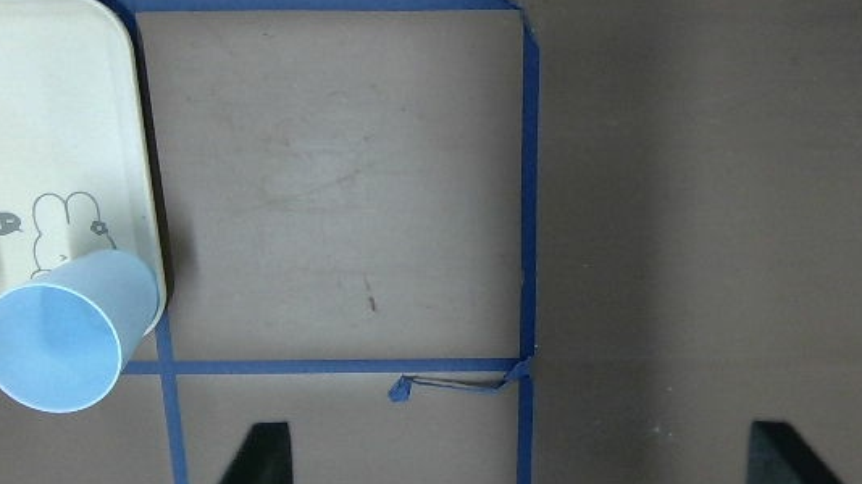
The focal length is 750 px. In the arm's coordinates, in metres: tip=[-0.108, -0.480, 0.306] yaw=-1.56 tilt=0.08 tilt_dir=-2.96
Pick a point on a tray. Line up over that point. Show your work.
Tray: pixel (50, 176)
Spot straight below the gripper: (484, 163)
Gap right in the image ≈ -0.269 m
Gap up in the image ≈ -0.001 m
Image right, in the arm's axes = (cos(yaw), sin(yaw)) = (cos(-1.56), sin(-1.56)) = (0.011, -1.000)
Image up, in the arm's axes = (-sin(yaw), cos(yaw)) = (1.000, 0.011)
Move = gap right × image right + gap up × image up = -0.269 × (0.011, -1.000) + (-0.001) × (1.000, 0.011) = (-0.004, 0.269) m
Goal = tip + move = (-0.108, -0.480) + (-0.004, 0.269) = (-0.112, -0.211) m
Length of the move = √((-0.004)² + 0.269²) = 0.269 m
Lined up before the move (within 0.02 m)? 0.269 ≥ 0.02, so no
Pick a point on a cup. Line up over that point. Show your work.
Cup: pixel (57, 337)
Spot straight below the gripper: (484, 163)
Gap right in the image ≈ -0.262 m
Gap up in the image ≈ -0.095 m
Image right, in the arm's axes = (cos(yaw), sin(yaw)) = (cos(-1.56), sin(-1.56)) = (0.011, -1.000)
Image up, in the arm's axes = (-sin(yaw), cos(yaw)) = (1.000, 0.011)
Move = gap right × image right + gap up × image up = -0.262 × (0.011, -1.000) + (-0.095) × (1.000, 0.011) = (-0.098, 0.261) m
Goal = tip + move = (-0.108, -0.480) + (-0.098, 0.261) = (-0.206, -0.219) m
Length of the move = √((-0.098)² + 0.261²) = 0.279 m
Lined up before the move (within 0.02 m)? 0.279 ≥ 0.02, so no
